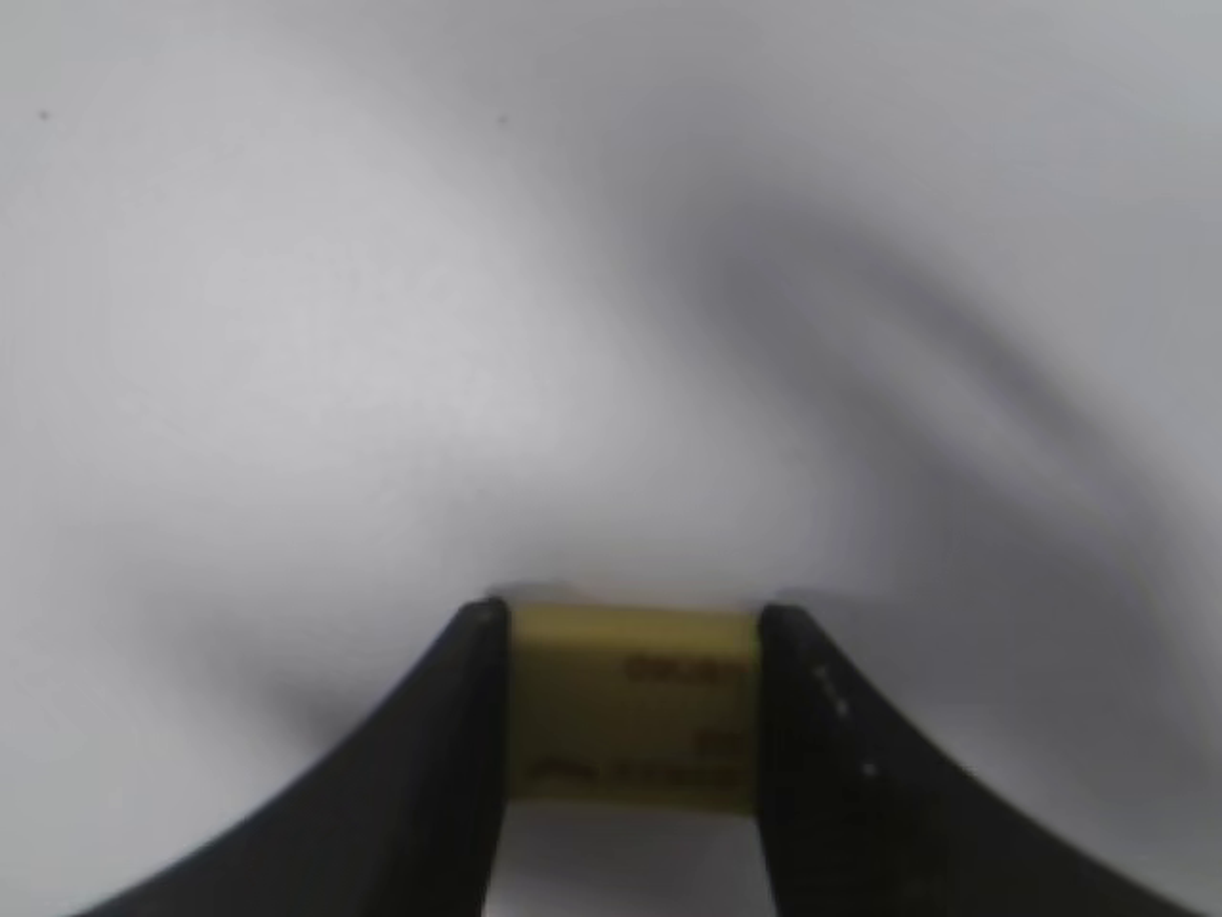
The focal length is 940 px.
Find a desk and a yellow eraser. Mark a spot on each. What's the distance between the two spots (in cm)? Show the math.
Desk: at (382, 289), depth ≈ 11.2 cm
Yellow eraser: at (634, 703), depth ≈ 11.2 cm
Offset in the image plane ≈ 5.8 cm
Depth offset = 11.2 - 11.2 = 0.0 cm
Total distance = sqrt(offset in the image plane^2 + depth offset^2) = sqrt(5.8^2 + 0.0^2) = 5.8 cm
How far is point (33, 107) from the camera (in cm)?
11.0
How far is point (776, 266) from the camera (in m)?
0.111
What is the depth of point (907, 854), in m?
0.068
